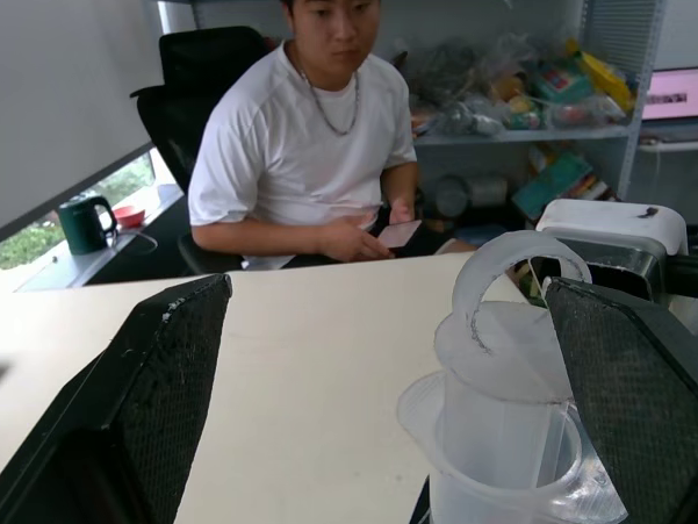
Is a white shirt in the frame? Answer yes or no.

yes

